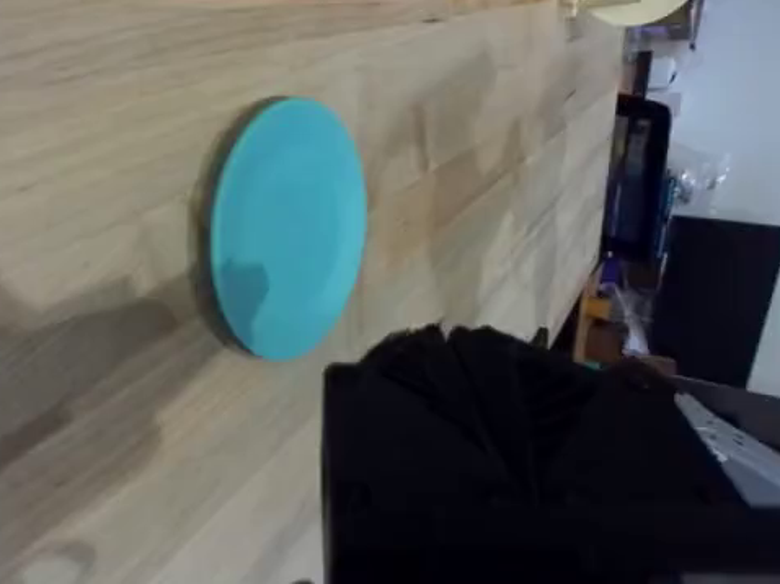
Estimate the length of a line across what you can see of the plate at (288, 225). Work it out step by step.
Actual size ≈ 11.3 cm
Edges: (273, 361), (290, 97)
Size in pixels = √((290 - 273)² + (361 - 97)²) = 265 px
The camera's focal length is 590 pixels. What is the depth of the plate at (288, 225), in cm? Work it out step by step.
Depth = focal length · actual size / size in pixels = 590 · 11.3 / 265 = 25.2 cm
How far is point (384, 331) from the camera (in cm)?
37.4
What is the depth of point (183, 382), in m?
0.229
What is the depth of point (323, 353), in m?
0.316
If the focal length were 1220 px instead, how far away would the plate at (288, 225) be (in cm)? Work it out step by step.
Depth = focal length · actual size / size in pixels = 1220 · 11.3 / 265 = 52.0 cm
